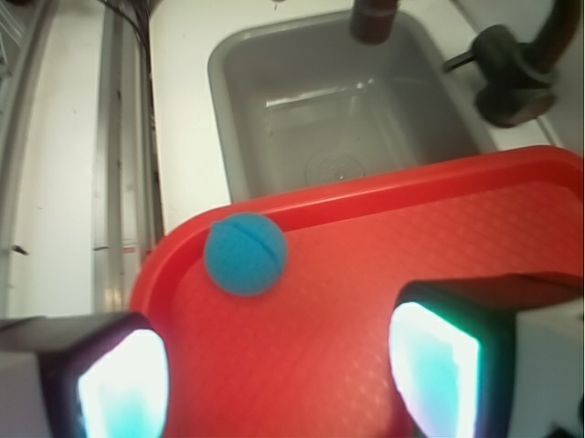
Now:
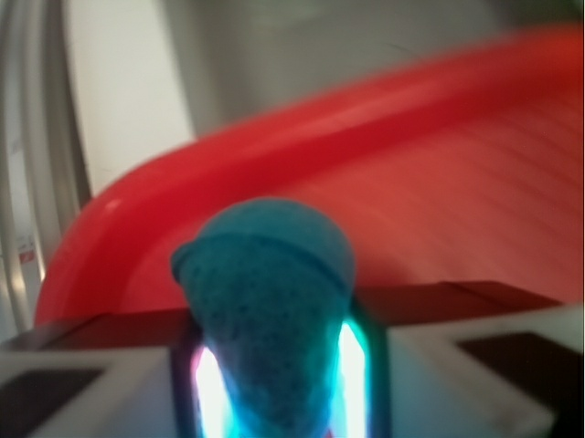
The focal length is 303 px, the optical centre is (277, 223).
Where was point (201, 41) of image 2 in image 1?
[234, 142]
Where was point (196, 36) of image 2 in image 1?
[231, 138]
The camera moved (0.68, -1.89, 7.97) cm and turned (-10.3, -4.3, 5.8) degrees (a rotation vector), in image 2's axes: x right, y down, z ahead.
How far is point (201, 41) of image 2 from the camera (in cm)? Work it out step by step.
Match in image 1: (234, 142)
Lens distortion: too large to triangulate
Depth by eye ~ 10.8 cm
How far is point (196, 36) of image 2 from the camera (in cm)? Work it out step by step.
Match in image 1: (231, 138)
Lens distortion: too large to triangulate
Depth by eye ~ 10.9 cm
